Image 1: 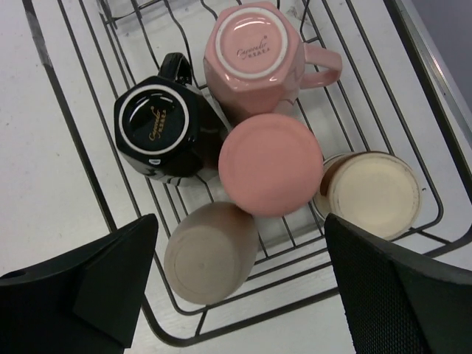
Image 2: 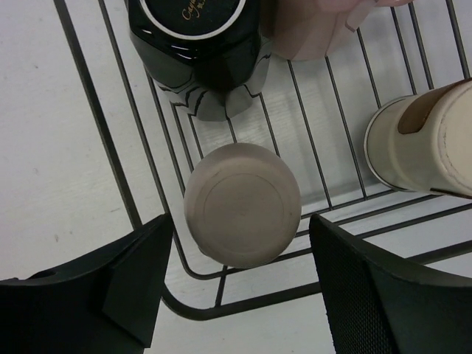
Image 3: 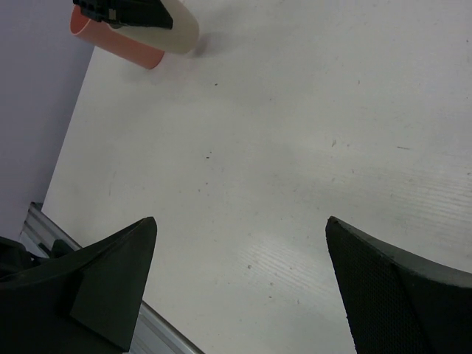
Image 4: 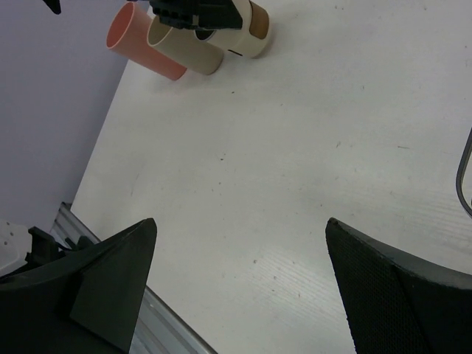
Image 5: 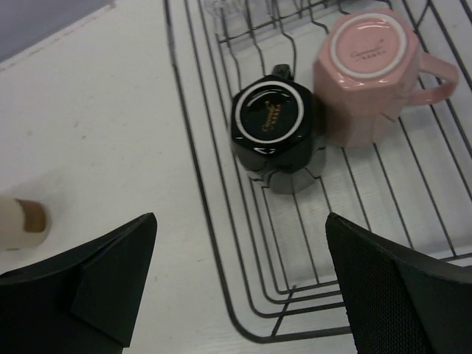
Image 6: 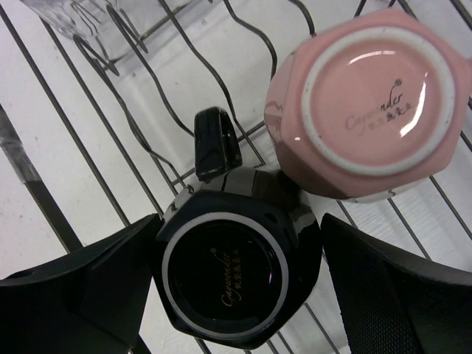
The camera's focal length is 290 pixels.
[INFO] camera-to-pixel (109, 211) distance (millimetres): 262
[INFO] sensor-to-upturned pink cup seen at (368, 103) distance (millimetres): 94
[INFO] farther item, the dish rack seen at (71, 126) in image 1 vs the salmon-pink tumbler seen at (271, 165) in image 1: dish rack
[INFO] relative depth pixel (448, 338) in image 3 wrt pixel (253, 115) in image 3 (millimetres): -295
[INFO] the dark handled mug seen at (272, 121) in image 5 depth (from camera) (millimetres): 198
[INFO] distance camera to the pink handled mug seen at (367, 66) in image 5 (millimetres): 188
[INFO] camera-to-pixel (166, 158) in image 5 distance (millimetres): 373
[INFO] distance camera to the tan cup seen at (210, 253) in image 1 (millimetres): 187
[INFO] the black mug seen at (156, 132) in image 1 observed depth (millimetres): 189
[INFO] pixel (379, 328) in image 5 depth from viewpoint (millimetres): 93
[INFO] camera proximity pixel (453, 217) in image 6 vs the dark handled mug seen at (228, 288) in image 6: dark handled mug seen at (228, 288) in image 6
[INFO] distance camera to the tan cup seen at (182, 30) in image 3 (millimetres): 370
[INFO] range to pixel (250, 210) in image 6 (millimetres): 101
